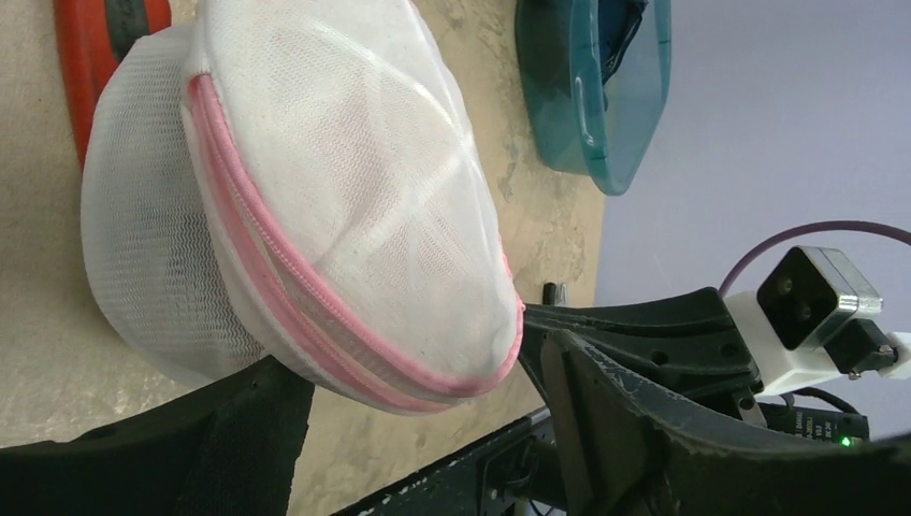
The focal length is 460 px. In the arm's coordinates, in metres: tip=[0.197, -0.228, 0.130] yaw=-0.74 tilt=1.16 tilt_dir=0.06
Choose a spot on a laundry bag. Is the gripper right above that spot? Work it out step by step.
Laundry bag: at (292, 233)
Spot straight below the gripper: (218, 300)
Gap right in the picture ≈ -0.052 m (as if seen from straight overhead; perspective puts the point's pixel right of the landing spot)
Gap up in the picture ≈ 0.036 m
Picture right, in the arm's axes = (cos(yaw), sin(yaw)) = (cos(-0.74), sin(-0.74)) = (0.738, -0.674)
Picture up, in the arm's axes = (-sin(yaw), cos(yaw)) = (0.674, 0.738)
Move = gap right × picture right + gap up × picture up = -0.052 × (0.738, -0.674) + 0.036 × (0.674, 0.738) = (-0.014, 0.062) m
New position = tip + move = (0.197, -0.228) + (-0.014, 0.062) = (0.183, -0.166) m
Length of the move = √((-0.014)² + 0.062²) = 0.064 m
Lined up (within 0.02 m)? 0.064 ≥ 0.02, so no
